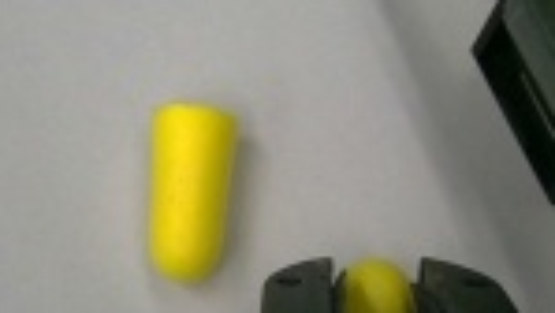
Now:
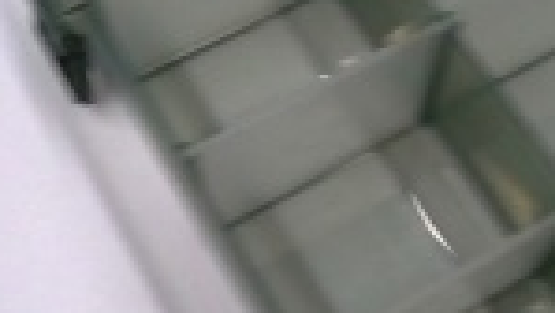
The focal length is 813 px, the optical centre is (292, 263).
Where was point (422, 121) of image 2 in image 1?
out of view
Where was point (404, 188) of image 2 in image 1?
out of view
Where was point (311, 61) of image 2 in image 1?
out of view
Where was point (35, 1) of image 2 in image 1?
out of view
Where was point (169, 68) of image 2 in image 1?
out of view
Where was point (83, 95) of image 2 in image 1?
out of view
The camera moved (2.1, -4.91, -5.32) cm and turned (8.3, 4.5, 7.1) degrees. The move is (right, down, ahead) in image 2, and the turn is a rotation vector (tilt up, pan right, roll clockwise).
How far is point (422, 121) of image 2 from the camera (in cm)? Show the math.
Match in image 1: out of view, so can't triangulate
Depth by eye ≈ 20.6 cm
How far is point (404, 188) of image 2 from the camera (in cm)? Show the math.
Match in image 1: out of view, so can't triangulate
Depth by eye ≈ 20.2 cm
